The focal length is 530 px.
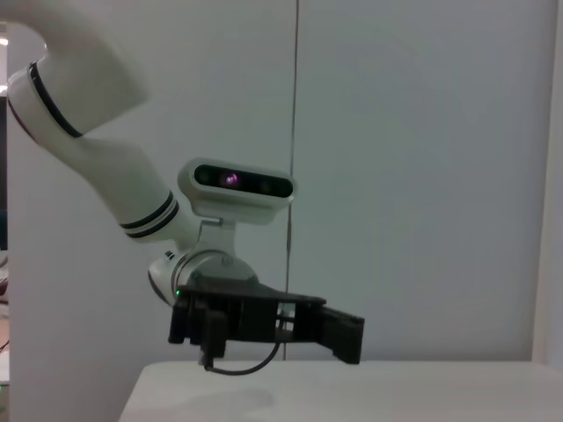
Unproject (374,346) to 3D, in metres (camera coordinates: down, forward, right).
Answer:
(0.192, 0.765, 0.124)

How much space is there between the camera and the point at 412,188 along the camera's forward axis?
29.72 inches

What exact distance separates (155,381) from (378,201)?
1.233 ft

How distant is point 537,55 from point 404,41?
7.74 inches

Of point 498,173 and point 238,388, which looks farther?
point 498,173

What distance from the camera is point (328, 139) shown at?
73.5 centimetres

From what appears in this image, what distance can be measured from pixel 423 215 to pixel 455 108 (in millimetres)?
157

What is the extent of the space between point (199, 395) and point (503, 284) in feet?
1.513

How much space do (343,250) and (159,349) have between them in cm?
28.5

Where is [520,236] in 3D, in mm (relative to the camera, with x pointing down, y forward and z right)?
(35, 779, 338)

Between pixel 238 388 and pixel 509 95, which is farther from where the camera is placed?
pixel 509 95

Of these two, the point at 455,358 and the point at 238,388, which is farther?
the point at 455,358

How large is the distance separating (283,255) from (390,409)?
24.3cm

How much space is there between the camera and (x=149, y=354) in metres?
0.721

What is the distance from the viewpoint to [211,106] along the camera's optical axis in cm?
71.3

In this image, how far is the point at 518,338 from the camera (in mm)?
790

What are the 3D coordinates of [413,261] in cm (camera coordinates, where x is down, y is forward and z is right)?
(7.0, 76.4, 18.0)

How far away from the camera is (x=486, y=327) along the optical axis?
0.783m

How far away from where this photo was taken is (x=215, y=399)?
1.963ft

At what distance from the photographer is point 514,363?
0.778 metres

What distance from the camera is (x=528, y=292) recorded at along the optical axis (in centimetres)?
78.6
